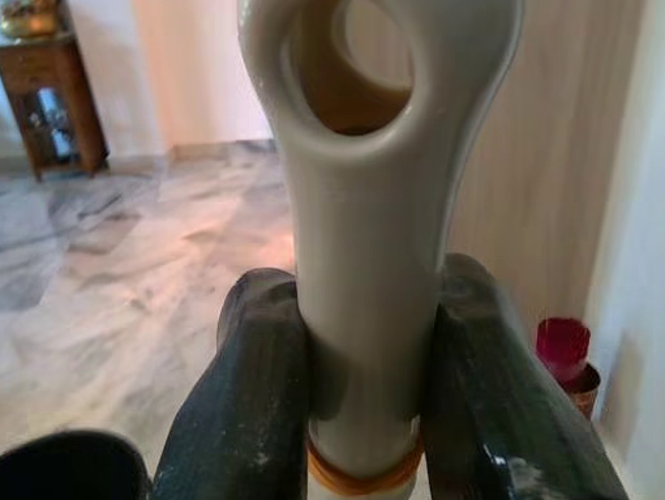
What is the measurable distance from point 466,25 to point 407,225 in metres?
0.03

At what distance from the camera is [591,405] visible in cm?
87.5

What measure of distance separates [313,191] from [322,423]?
4.1 centimetres

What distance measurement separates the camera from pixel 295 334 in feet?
0.25

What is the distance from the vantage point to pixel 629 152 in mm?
857

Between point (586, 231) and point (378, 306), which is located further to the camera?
point (586, 231)

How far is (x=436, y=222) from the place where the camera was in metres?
0.07

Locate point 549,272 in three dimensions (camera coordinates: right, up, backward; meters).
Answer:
(0.404, -0.041, -0.994)

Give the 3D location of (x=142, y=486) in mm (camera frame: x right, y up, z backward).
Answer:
(-268, -334, -737)

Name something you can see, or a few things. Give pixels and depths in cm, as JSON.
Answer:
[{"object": "cream broom handle", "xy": [360, 199], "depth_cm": 6.3}]

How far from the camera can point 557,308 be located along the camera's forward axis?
1.03m

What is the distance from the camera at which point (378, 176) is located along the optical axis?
0.06 meters

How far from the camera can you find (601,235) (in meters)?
0.94

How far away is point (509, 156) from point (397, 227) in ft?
2.92

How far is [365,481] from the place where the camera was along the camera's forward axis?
96mm

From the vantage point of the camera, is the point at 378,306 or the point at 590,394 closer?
the point at 378,306

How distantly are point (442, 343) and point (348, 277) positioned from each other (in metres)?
0.02
